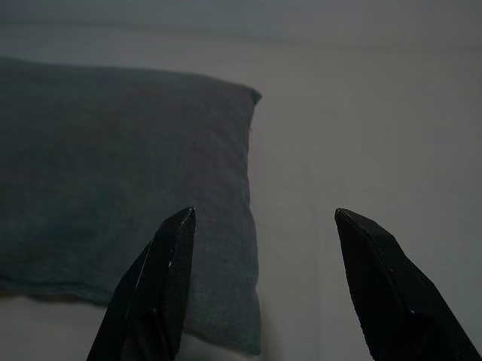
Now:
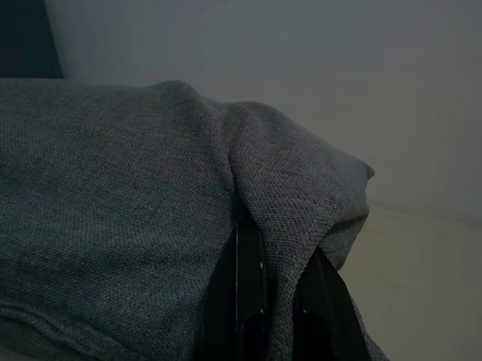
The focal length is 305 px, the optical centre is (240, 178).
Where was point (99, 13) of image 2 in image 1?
out of view
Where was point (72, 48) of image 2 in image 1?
out of view
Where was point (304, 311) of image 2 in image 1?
on the gripper
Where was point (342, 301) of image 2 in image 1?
on the gripper
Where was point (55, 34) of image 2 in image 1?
out of view
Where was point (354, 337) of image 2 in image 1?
on the gripper
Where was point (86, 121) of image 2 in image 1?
out of view
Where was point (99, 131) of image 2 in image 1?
out of view
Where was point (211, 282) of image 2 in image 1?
on the gripper
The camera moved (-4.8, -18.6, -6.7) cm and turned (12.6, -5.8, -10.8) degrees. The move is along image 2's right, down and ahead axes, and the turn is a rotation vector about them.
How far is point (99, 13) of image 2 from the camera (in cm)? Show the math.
Same point in image 1: out of view, so can't triangulate
Depth by eye ~ 84.1 cm
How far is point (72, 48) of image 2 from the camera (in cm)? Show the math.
Same point in image 1: out of view, so can't triangulate
Depth by eye ~ 91.1 cm
